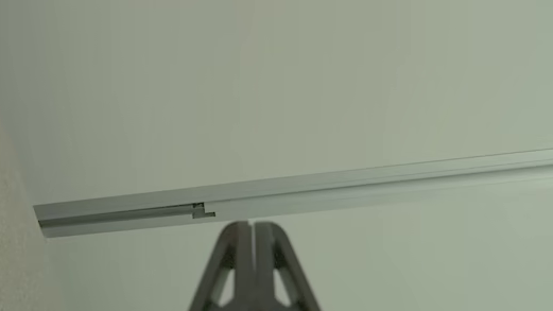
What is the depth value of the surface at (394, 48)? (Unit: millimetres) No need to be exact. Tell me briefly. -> About 697 millimetres from the camera.
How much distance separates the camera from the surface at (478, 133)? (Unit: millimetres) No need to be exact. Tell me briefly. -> Around 770 millimetres.
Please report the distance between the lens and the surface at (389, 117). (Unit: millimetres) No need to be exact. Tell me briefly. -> Estimated at 743 millimetres.
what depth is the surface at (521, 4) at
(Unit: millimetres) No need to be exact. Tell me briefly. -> Around 688 millimetres.
